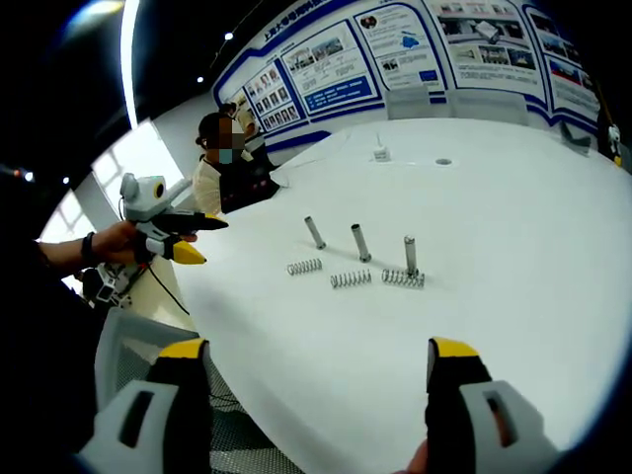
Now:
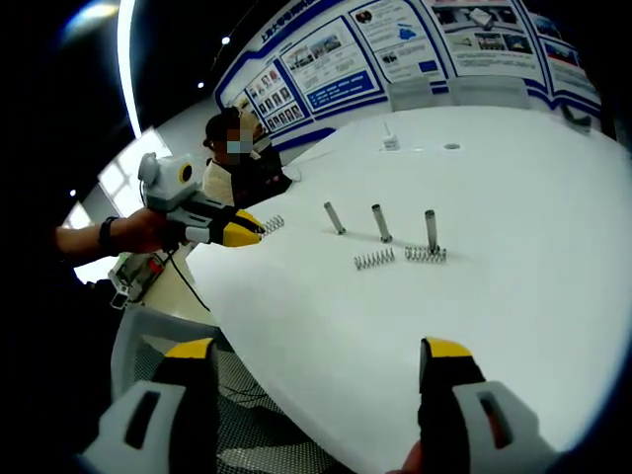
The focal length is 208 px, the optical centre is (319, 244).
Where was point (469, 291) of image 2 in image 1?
[443, 321]
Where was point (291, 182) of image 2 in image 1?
[279, 187]
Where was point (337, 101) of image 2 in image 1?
[334, 104]
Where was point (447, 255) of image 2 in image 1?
[425, 280]
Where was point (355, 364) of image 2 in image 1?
[323, 385]
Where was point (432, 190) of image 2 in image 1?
[417, 208]
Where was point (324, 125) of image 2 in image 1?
[319, 128]
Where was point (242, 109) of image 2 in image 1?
[239, 106]
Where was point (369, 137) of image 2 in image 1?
[361, 146]
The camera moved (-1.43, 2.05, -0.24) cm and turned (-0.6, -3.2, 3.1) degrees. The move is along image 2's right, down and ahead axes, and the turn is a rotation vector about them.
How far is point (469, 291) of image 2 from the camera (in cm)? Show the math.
Match in image 1: (443, 321)
Lens distortion: too large to triangulate
Depth by eye ≈ 16.9 cm
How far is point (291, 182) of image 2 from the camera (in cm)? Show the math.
Match in image 1: (279, 187)
Lens distortion: small
Without the rotation = (279, 187) rotated by (0.6, 3.2, -3.1) degrees = (288, 187)
Disparity in y = 187 - 182 = 5 px, too small to triangulate
Depth by eye ≈ 65.4 cm
